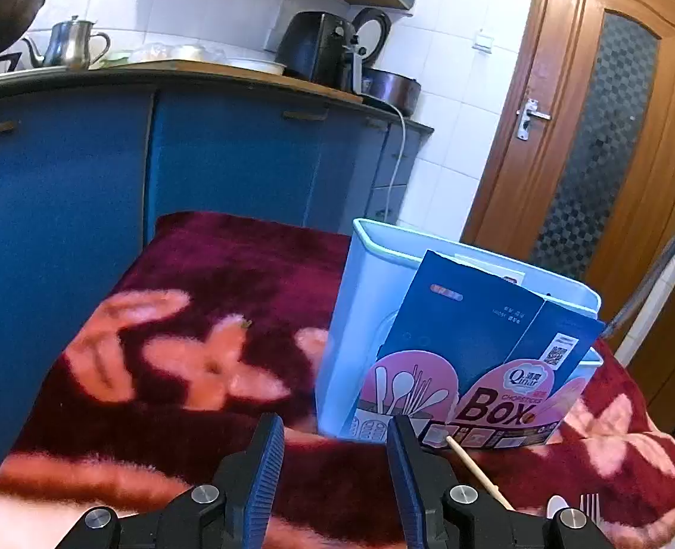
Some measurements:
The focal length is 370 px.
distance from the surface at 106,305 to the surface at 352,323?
approx. 200 millimetres
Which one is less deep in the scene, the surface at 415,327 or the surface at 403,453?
the surface at 403,453
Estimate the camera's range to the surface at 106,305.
approx. 247 millimetres
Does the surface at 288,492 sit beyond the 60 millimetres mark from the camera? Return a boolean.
true
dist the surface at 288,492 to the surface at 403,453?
approx. 97 millimetres
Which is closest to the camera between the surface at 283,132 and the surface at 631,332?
the surface at 283,132
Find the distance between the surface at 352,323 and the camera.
approx. 180 millimetres
